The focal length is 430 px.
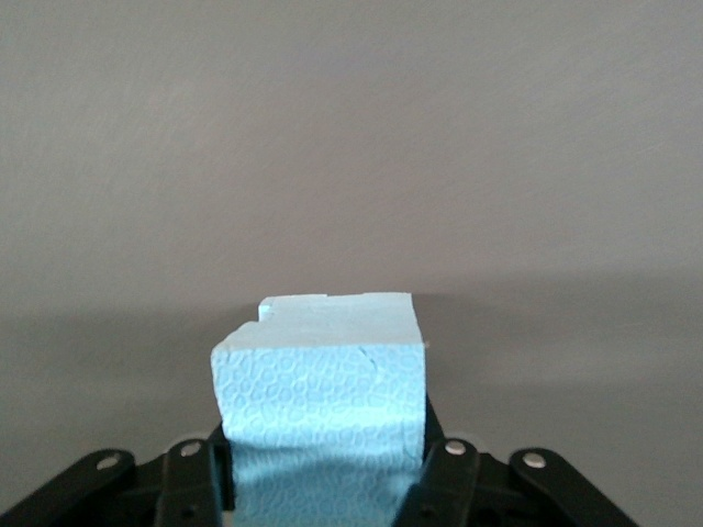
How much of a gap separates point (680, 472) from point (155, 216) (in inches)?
11.20

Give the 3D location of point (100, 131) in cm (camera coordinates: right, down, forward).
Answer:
(-11.5, -6.1, 19.2)

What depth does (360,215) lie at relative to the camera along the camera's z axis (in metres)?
0.20

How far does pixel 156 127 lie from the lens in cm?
19.1

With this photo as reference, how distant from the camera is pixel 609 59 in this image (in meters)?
0.18

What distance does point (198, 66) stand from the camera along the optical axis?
0.19m

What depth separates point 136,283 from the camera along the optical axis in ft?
0.66

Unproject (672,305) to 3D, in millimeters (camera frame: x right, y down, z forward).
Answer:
(150, 19, 198)

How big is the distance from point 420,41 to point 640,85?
0.10m

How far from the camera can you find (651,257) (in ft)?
0.64

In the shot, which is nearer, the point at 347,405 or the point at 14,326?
the point at 347,405

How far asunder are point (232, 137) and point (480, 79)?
0.11m

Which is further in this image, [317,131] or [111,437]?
[111,437]

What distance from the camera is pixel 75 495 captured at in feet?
0.31

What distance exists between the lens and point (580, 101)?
0.19m

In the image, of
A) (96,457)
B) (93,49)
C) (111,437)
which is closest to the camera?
(96,457)

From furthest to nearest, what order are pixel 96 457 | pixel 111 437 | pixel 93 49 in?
pixel 111 437, pixel 93 49, pixel 96 457

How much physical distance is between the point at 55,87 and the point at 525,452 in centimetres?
23.5

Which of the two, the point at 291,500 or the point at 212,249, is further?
the point at 212,249

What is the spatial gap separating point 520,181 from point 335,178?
0.274 feet

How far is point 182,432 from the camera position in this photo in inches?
8.33

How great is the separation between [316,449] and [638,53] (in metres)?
0.21

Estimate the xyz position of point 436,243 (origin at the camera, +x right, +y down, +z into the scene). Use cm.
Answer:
(3.8, -1.0, 19.6)
